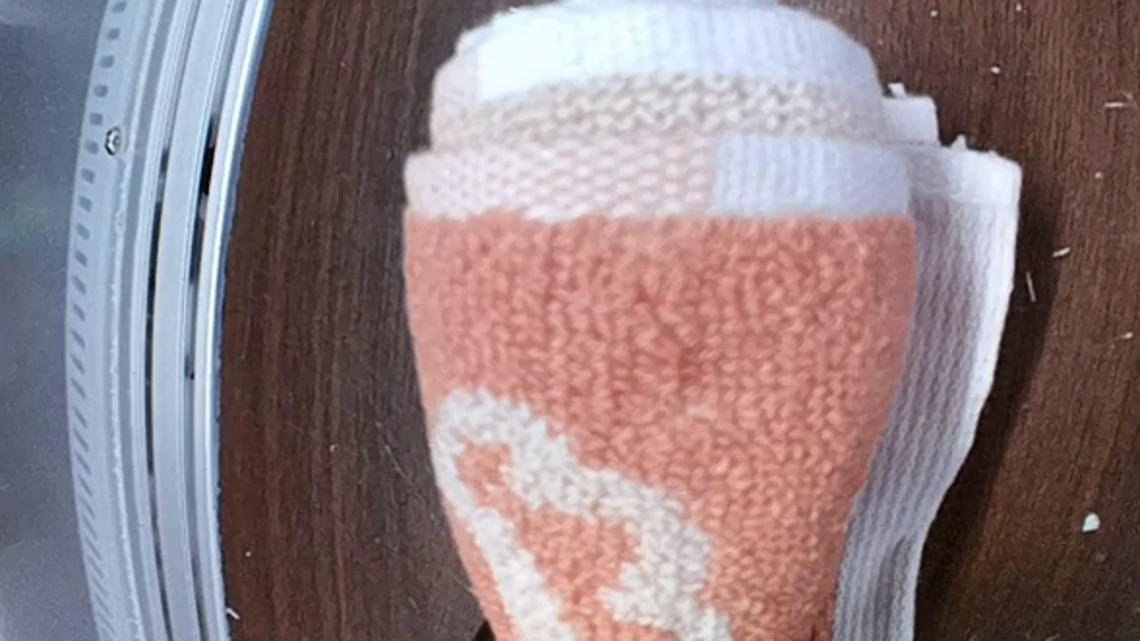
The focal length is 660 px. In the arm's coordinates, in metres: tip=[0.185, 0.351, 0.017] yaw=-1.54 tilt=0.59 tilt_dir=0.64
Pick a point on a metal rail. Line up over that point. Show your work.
Metal rail: at (155, 250)
Going straight down, the gripper lands at: (660, 553)
Offset right in the image ~ -0.167 m
Offset up in the image ~ 0.054 m
Image right, in the arm's axes = (cos(yaw), sin(yaw)) = (cos(-1.54), sin(-1.54)) = (0.031, -1.000)
Image up, in the arm's axes = (-sin(yaw), cos(yaw)) = (1.000, 0.031)
Move = offset right * image right + offset up * image up = -0.167 * (0.031, -1.000) + 0.054 * (1.000, 0.031) = (0.049, 0.169) m
Target = tip + move = (0.185, 0.351) + (0.049, 0.169) = (0.234, 0.520) m
Distance to move = sqrt(0.049**2 + 0.169**2) = 0.176 m
Lined up to begin with (within 0.02 m)? 0.176 >= 0.02, so no
